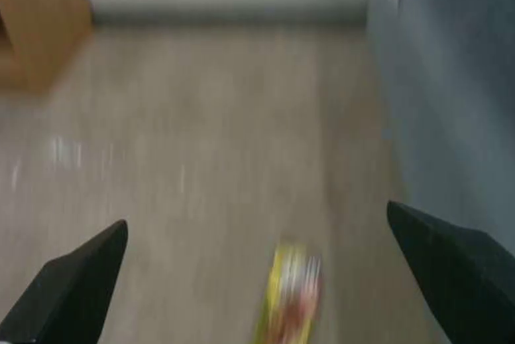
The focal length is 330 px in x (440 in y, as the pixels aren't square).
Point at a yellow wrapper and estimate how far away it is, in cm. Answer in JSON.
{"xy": [282, 332], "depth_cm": 41.5}
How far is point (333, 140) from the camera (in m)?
0.646
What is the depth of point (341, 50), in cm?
84.8
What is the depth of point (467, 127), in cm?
31.2
